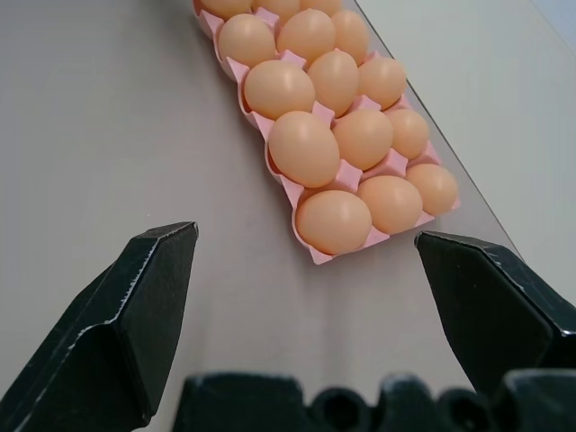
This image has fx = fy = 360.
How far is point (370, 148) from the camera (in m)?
0.234
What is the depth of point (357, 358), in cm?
21.3
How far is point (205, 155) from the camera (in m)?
0.238
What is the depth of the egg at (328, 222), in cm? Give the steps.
Actual size ≈ 4.4 cm
Edges: (295, 222), (371, 222)
Size in the image = 371 − 295 = 76 px
Distance = focal length × actual size / size in the image = 360 × 4.4 / 76 = 20.8 cm
